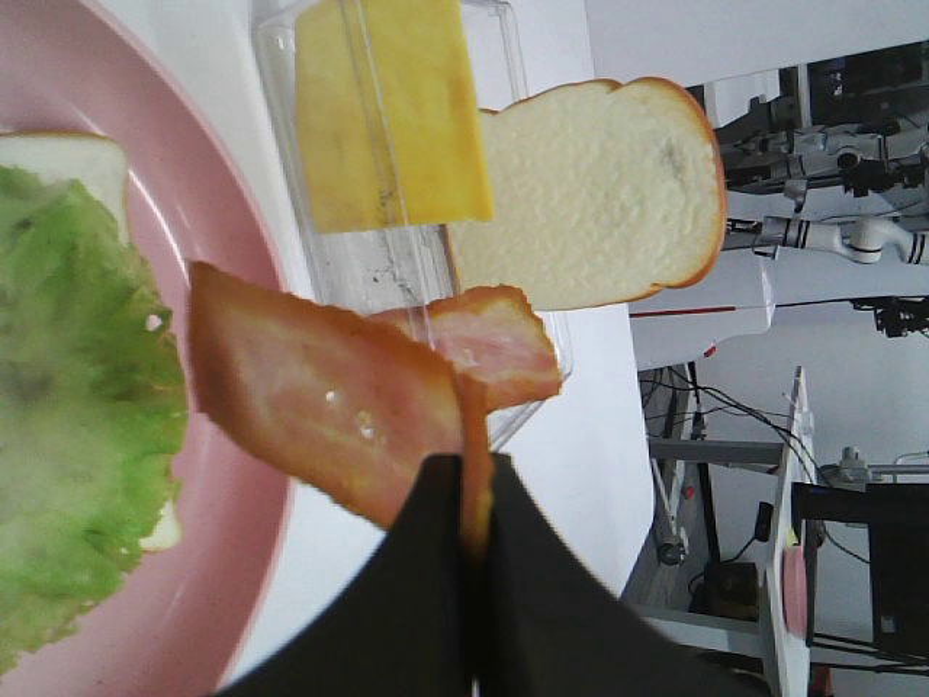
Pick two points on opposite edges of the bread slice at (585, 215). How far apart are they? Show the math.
Actual size ~ 10.0 cm
Endpoints: (571, 84), (596, 305)
Size in pixels = sqrt((596 - 571)**2 + (305 - 84)**2) = 222 px
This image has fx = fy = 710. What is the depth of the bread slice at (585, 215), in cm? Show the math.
Distance from the camera = focal length * actual size / size in pixels = 710 * 10.0 / 222 = 32.0 cm
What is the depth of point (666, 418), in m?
3.08
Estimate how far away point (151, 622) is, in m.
0.20
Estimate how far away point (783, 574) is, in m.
1.56
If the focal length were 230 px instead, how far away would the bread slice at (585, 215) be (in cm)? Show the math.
Distance from the camera = focal length * actual size / size in pixels = 230 * 10.0 / 222 = 10.4 cm
